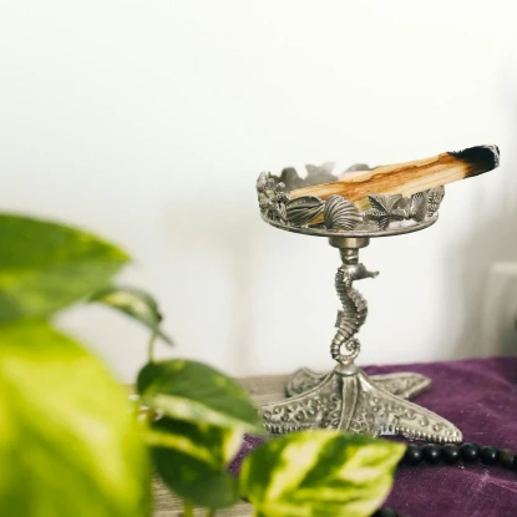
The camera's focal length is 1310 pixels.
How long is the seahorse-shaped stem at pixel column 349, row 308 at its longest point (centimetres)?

6

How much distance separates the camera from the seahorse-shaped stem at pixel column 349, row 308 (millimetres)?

622

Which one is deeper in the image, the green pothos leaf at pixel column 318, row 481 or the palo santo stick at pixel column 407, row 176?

palo santo stick

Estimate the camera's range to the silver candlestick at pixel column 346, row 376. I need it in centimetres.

63

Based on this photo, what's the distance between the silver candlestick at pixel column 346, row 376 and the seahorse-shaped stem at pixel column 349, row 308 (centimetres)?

3

